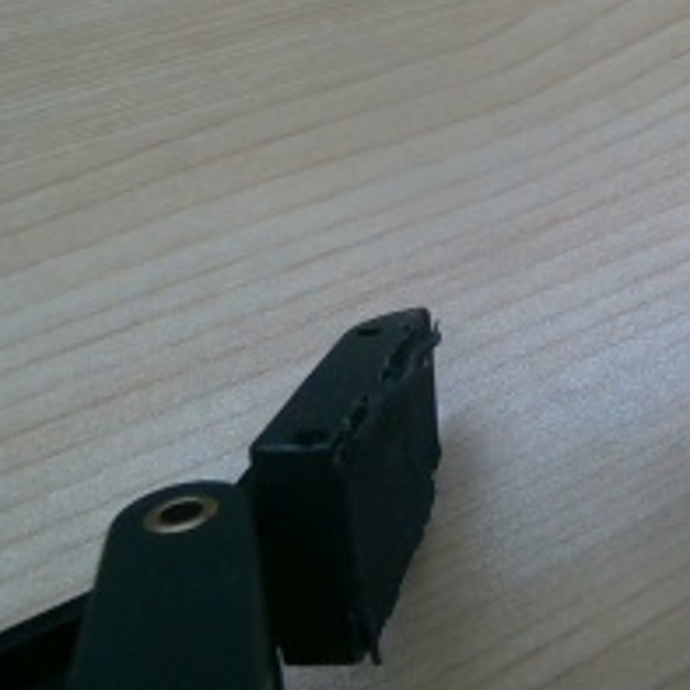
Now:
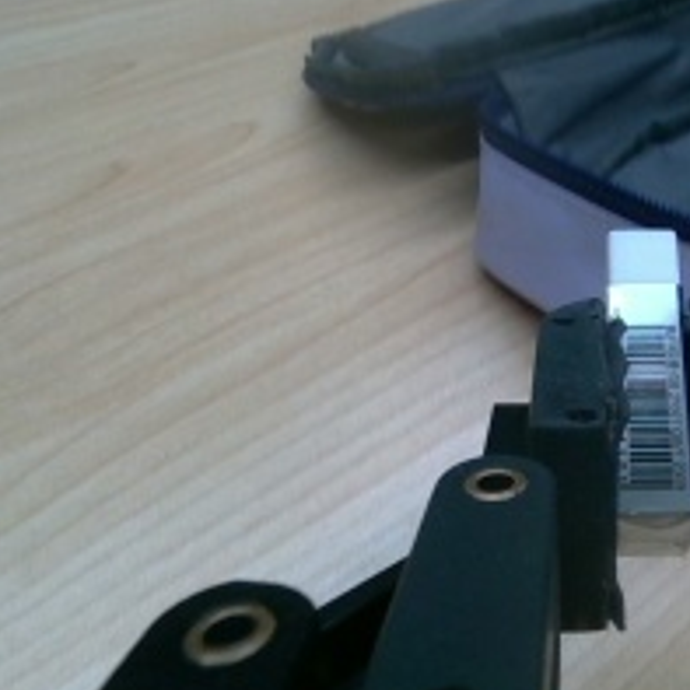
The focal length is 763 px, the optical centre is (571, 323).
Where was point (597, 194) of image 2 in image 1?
out of view
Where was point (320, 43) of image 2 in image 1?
out of view
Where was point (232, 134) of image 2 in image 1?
out of view
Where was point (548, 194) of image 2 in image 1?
out of view
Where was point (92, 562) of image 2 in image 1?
[679, 109]
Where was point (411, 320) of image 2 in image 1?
out of view
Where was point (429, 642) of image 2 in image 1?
on the gripper
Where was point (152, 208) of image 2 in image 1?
out of view
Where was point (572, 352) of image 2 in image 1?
on the gripper
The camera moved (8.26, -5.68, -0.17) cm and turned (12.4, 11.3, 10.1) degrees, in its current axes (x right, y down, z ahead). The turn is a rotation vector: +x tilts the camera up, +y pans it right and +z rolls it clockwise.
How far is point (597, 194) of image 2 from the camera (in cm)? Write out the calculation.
Same point in image 1: out of view, so can't triangulate
Depth by eye ≈ 16.1 cm
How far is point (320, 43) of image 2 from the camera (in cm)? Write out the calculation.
Same point in image 1: out of view, so can't triangulate
Depth by eye ≈ 26.5 cm
